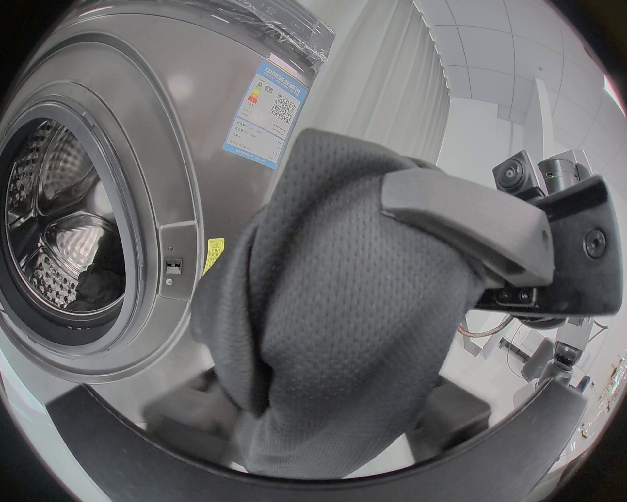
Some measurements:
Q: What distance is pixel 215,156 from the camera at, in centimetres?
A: 14.0 cm
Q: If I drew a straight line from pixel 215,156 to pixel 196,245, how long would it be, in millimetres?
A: 99 mm
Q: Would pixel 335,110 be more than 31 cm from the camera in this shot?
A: yes
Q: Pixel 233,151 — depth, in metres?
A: 0.148 m
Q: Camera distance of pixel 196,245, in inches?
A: 6.6 in
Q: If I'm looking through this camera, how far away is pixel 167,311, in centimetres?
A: 17.2 cm
